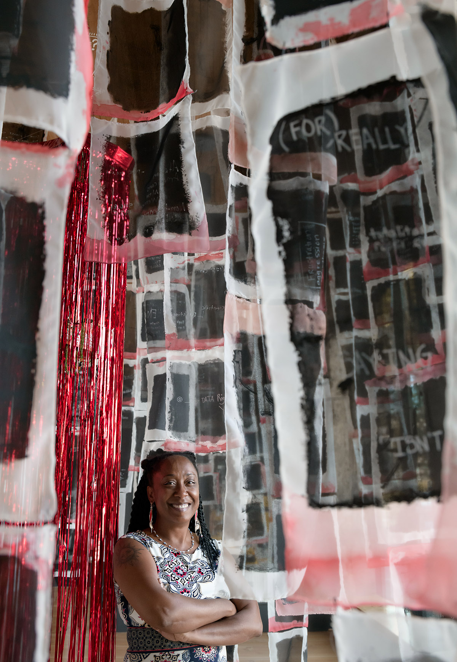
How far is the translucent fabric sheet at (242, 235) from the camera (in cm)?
78.7
